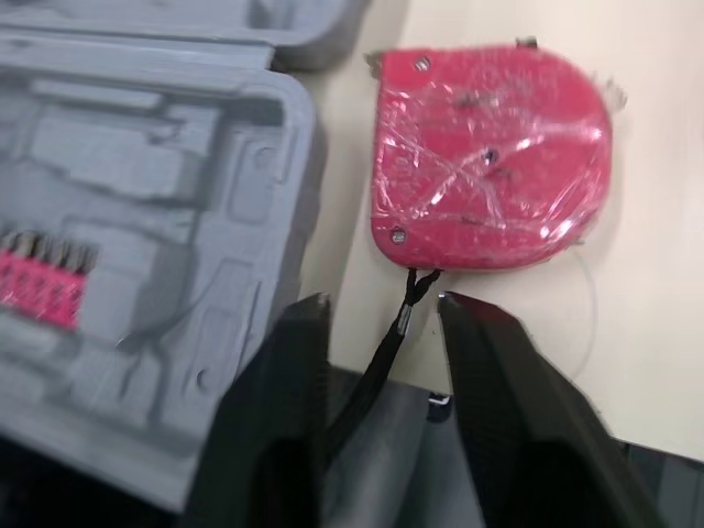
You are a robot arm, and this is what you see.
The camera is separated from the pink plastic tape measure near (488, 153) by 4.4 inches.
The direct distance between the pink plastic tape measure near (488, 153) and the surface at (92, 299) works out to 4.9 inches.
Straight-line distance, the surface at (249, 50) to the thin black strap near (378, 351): 3.7 inches.
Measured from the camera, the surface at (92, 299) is 5.3 inches away.
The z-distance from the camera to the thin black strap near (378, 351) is 4.9 inches.
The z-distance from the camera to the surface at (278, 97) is 4.7 inches.
